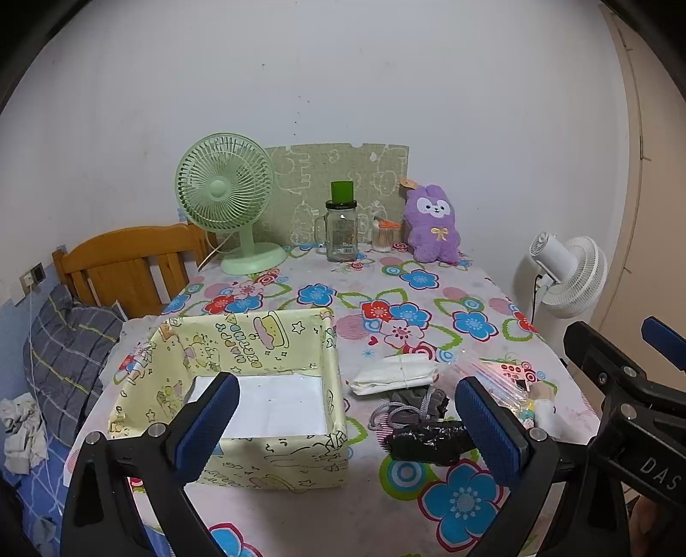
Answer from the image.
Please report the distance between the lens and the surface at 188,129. The camera is 53.5cm from the surface at 188,129.
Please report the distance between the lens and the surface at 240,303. The camera is 47.2cm from the surface at 240,303.
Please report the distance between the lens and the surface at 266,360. The camera is 29.1cm from the surface at 266,360.
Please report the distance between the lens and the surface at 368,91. The camera is 52.6cm from the surface at 368,91.
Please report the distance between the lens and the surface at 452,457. The camera is 19.5cm from the surface at 452,457.
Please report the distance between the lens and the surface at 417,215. The camera is 61.1cm from the surface at 417,215.
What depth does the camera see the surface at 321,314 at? I'd say 27.1cm.
